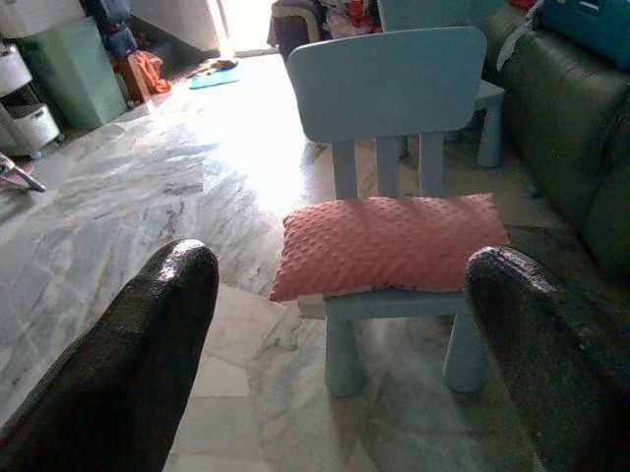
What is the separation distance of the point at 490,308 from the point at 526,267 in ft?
0.042

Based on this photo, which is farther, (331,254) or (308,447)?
(308,447)

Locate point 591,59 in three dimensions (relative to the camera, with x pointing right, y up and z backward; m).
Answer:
(0.698, 0.444, -1.019)

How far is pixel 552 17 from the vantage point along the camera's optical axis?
1.231 meters

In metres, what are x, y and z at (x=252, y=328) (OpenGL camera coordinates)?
(-0.178, -0.259, -1.074)

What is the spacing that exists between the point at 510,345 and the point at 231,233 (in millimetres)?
1371

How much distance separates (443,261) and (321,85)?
15.86 inches

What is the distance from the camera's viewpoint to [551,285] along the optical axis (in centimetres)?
7.8

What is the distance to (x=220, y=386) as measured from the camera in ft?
3.128

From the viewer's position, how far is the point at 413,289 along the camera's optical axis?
679 millimetres

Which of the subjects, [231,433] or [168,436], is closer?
[168,436]

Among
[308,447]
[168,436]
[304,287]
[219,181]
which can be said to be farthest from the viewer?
[219,181]

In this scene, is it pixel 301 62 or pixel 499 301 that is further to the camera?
pixel 301 62

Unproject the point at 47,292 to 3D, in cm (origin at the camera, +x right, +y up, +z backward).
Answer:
(-88.3, -19.5, -129.3)

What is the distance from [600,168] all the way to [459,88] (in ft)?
1.537

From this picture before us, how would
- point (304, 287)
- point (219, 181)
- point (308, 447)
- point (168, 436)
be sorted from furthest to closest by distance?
point (219, 181) → point (308, 447) → point (304, 287) → point (168, 436)

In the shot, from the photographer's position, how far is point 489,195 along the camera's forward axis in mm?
808

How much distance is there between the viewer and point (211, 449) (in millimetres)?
847

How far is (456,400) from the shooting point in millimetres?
862

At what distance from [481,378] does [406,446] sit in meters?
0.217

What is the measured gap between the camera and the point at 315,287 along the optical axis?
27.29 inches

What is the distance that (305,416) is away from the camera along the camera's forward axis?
2.872 ft

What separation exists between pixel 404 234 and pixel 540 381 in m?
0.631
